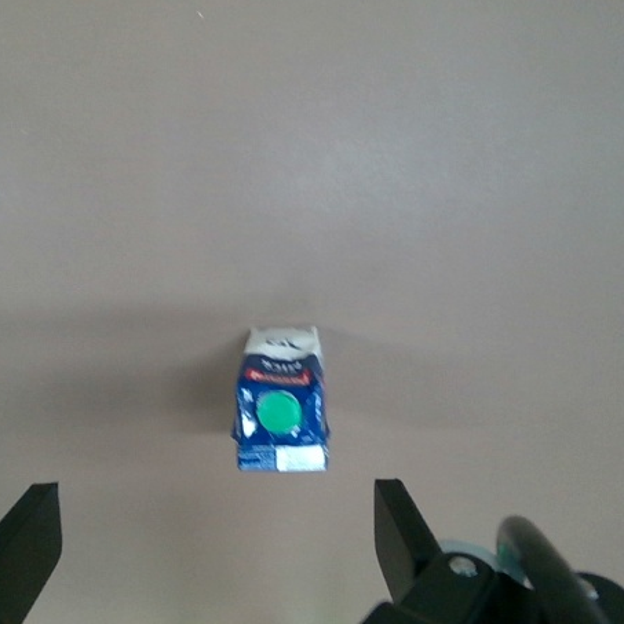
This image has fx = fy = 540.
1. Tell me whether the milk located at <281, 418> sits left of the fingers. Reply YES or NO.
NO
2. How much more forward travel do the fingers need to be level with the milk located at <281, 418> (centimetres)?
Roughly 25.7 centimetres.
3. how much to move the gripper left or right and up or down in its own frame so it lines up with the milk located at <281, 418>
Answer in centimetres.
Right 3.6 centimetres and down 6.8 centimetres.
